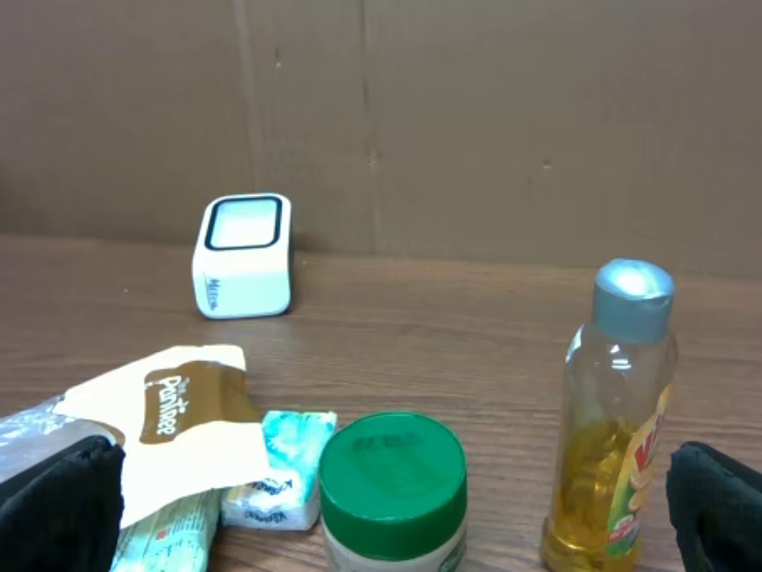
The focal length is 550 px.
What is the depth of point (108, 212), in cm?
73.3
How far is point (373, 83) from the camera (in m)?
0.57
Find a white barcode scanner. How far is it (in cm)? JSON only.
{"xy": [242, 254], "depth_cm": 51.3}
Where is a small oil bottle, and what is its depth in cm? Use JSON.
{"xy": [623, 351], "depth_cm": 22.2}
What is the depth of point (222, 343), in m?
0.49
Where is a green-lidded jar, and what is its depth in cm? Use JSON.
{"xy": [391, 462], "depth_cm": 23.5}
